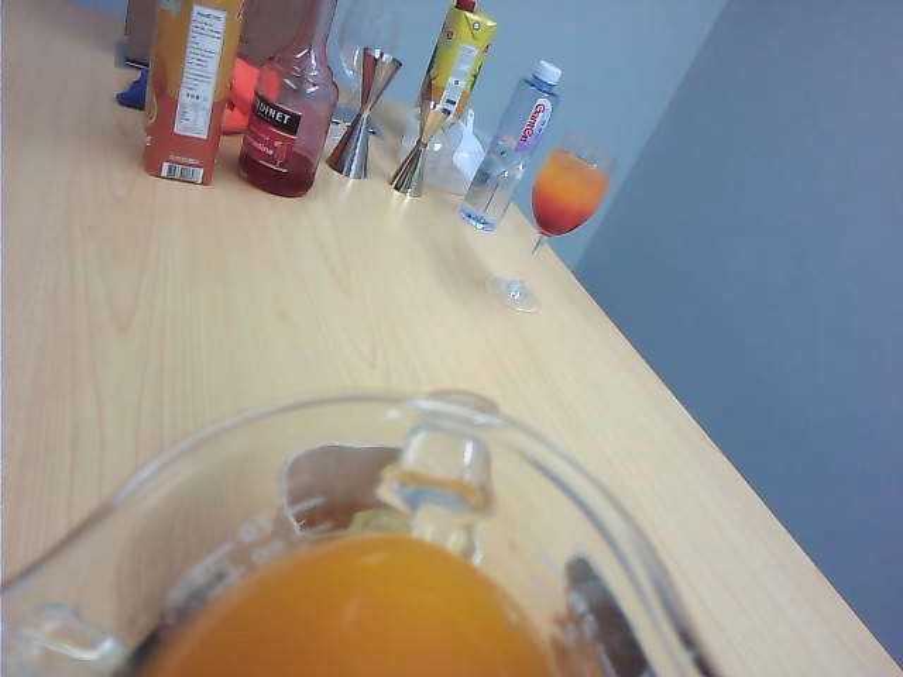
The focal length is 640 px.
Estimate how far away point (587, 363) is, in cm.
73.8
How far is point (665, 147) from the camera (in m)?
2.38
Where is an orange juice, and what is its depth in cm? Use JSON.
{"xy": [569, 189], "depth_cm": 70.9}
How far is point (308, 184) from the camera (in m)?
0.79
